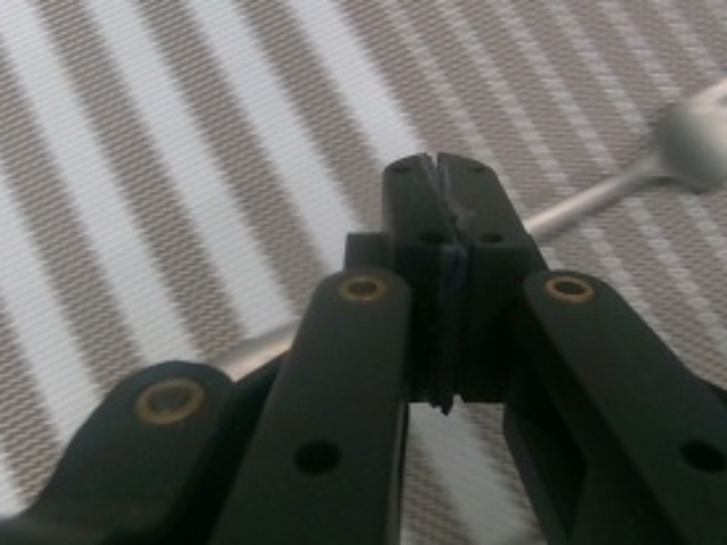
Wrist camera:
camera to the point at (330, 222) distance pls
(Unit: mm) Reply in plain English. Answer: Close to 130 millimetres.
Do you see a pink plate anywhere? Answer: No.
